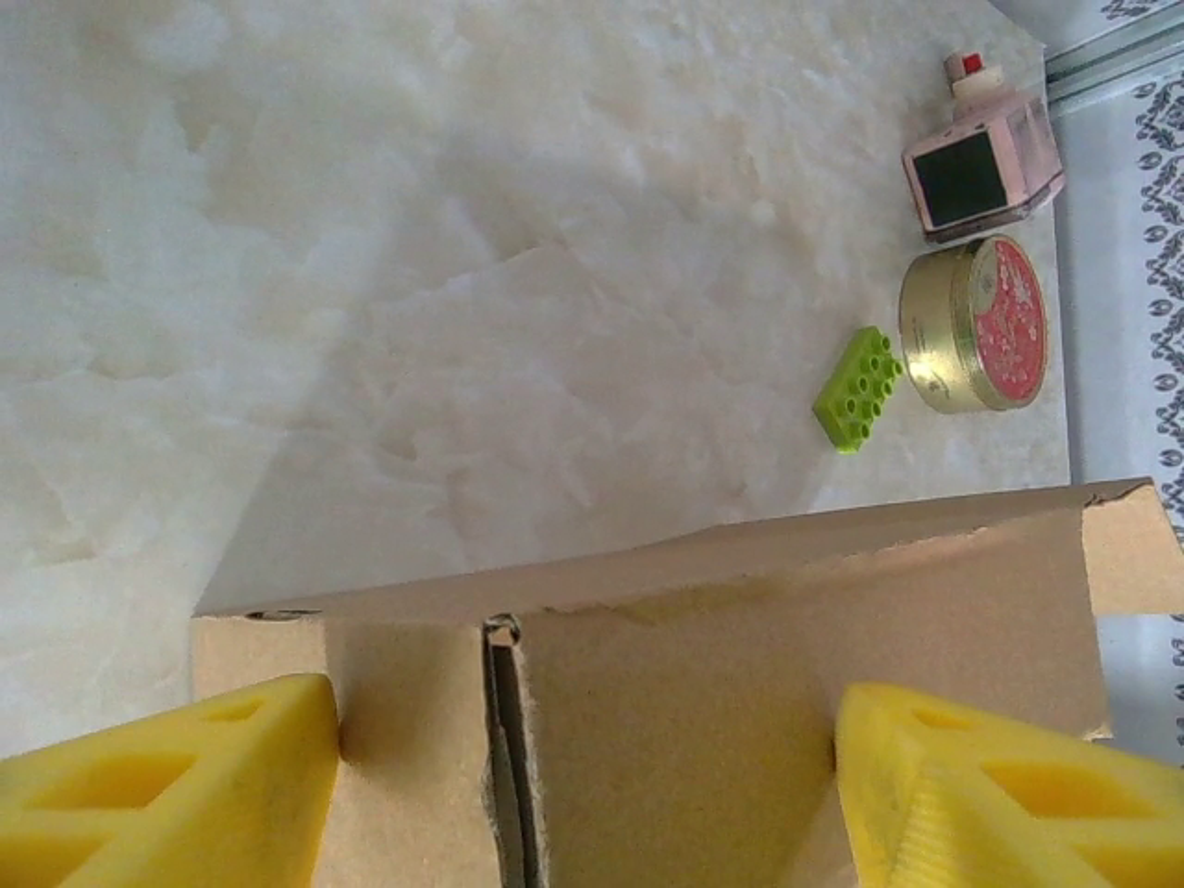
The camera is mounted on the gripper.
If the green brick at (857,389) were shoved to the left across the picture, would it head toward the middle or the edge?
the middle
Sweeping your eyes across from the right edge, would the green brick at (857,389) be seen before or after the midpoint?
before
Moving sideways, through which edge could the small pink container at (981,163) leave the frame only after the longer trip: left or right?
left
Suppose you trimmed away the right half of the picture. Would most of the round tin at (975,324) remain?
no
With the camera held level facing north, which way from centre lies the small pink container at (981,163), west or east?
east
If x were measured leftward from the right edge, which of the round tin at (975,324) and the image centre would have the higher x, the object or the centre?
the centre
